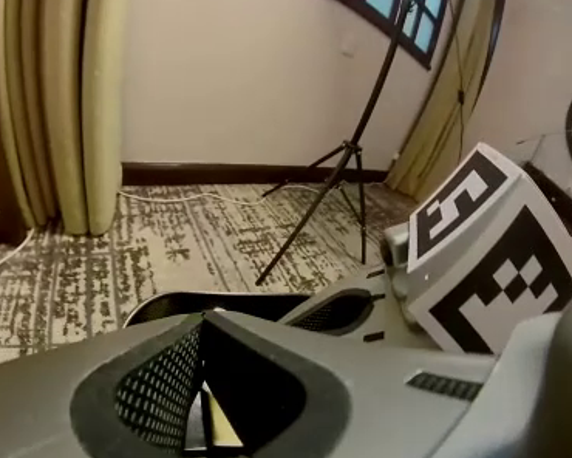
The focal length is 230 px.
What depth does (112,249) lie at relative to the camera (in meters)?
0.540

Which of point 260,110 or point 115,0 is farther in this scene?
point 260,110

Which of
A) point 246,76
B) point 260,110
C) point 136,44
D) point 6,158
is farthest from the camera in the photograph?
point 260,110

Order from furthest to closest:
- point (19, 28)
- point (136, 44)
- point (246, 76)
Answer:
point (246, 76) > point (136, 44) > point (19, 28)

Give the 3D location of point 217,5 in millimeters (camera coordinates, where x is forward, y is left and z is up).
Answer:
(530, 158, 712)

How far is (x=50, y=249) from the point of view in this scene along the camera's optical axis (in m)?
0.425

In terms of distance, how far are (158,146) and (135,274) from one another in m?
0.500

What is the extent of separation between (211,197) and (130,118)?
450 mm

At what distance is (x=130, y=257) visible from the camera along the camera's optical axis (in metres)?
0.557

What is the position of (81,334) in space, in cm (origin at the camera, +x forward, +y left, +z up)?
(36.1, 41.5, -25.6)

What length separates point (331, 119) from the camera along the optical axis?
3.889ft

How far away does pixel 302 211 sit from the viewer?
1.148 metres

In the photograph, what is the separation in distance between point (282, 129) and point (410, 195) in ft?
4.775

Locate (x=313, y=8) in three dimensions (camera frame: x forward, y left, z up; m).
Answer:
(0.723, -0.181, 0.841)

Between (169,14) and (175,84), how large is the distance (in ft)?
0.760

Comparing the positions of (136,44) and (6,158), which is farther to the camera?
(136,44)

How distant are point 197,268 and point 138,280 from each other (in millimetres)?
175

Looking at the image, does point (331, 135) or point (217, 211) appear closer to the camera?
point (217, 211)

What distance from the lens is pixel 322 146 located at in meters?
1.277

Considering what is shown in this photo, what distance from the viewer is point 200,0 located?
48.9 centimetres

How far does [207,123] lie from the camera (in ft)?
2.641

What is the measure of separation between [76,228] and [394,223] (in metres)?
1.599

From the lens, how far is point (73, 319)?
0.368m
